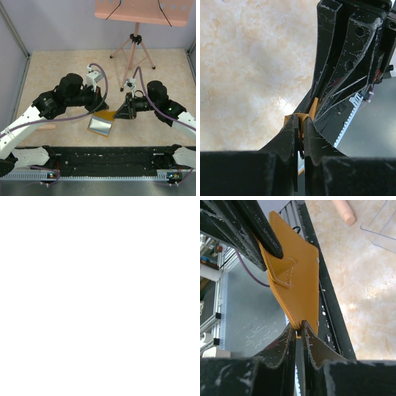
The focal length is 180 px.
Input: Which is nearer to the camera, would you say: the spot at (362, 220) or the spot at (299, 262)?
Output: The spot at (299, 262)
Input: How far from the spot at (228, 314) is the orange card holder seen at (298, 281)?
Output: Roughly 69.5 cm
Input: Find the depth of the spot at (382, 294).
Output: Roughly 34.8 cm
Input: How far does the orange card holder seen at (298, 281) lie from the point of view of this shot?
Output: Roughly 14.0 cm
Input: How far does the camera sit from the spot at (367, 252)?
Output: Roughly 39.8 cm
Input: Which of the spot at (272, 250) and the spot at (228, 314) is the camera farther from?
Output: The spot at (228, 314)
